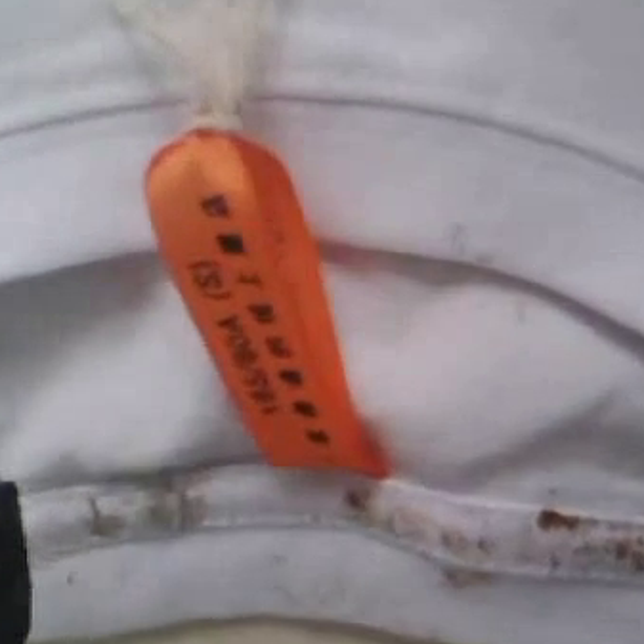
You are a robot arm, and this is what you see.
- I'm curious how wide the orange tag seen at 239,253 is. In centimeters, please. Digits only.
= 1.6
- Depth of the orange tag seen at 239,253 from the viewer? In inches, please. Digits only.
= 4.4
